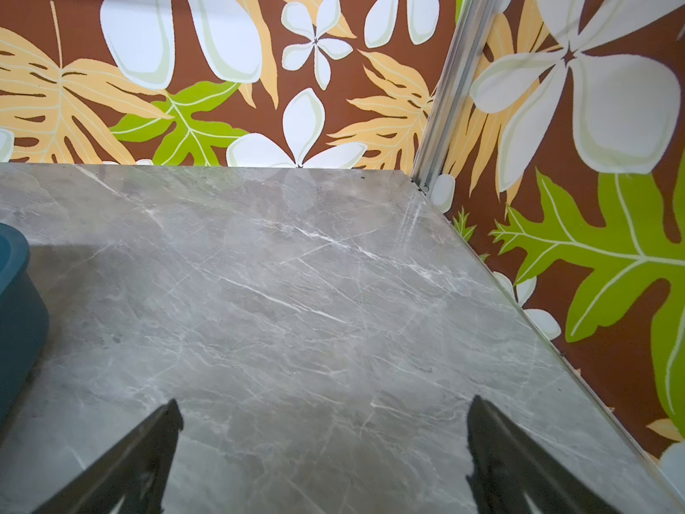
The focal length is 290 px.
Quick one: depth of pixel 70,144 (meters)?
about 0.376 meters

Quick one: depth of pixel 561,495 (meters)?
about 0.068 meters

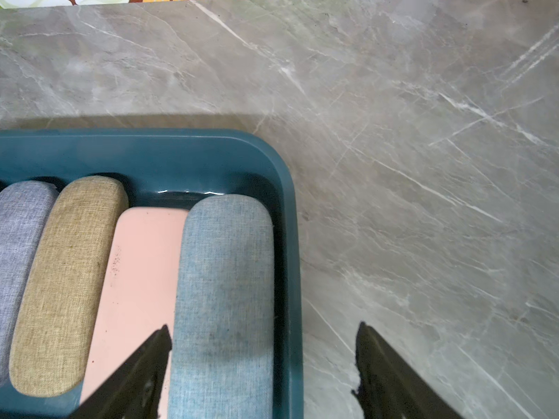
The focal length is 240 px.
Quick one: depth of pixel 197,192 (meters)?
about 0.222 meters

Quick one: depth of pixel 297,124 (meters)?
about 0.258 meters

